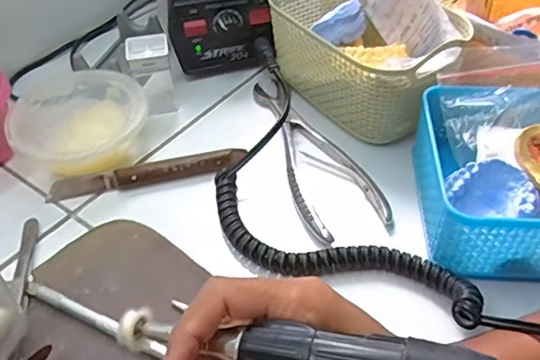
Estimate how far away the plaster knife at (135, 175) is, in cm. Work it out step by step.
Edge pixels: (48, 193), (245, 155)
Real size across the line of sight ≈ 15.5 cm
Size in the image = √((245 - 48)² + (193 - 155)²) = 201 px
Focal length ≈ 520 px
Distance = focal length × real size / size in the image = 520 × 15.5 / 201 = 40.1 cm
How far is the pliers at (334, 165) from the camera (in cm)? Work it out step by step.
Edge pixels: (256, 82), (391, 232)
Real size across the line of sight ≈ 16.8 cm
Size in the image = √((391 - 256)² + (232 - 82)²) = 202 px
Distance = focal length × real size / size in the image = 520 × 16.8 / 202 = 43.2 cm
